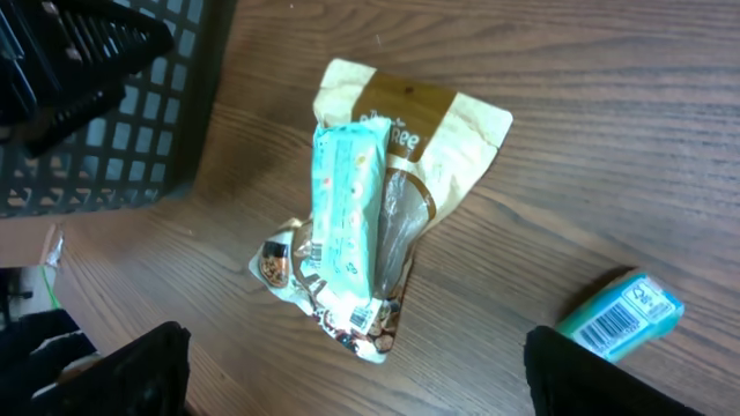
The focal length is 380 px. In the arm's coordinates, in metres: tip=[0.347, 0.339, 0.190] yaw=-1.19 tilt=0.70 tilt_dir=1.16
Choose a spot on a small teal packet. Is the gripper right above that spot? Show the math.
Small teal packet: at (630, 316)
Going straight down, the gripper lands at: (510, 266)
Error right in the picture ~ 0.066 m
Error up in the picture ~ -0.015 m
Picture right, in the arm's axes = (cos(yaw), sin(yaw)) = (cos(-1.19), sin(-1.19)) = (0.372, -0.928)
Picture up, in the arm's axes = (-sin(yaw), cos(yaw)) = (0.928, 0.372)
Move = error right * picture right + error up * picture up = 0.066 * (0.372, -0.928) + (-0.015) * (0.928, 0.372) = (0.011, -0.067) m
New position = tip + move = (0.347, 0.339) + (0.011, -0.067) = (0.358, 0.272) m
Length of the move = sqrt(0.011**2 + (-0.067)**2) = 0.068 m
Lined up (within 0.02 m)? 0.068 >= 0.02, so no
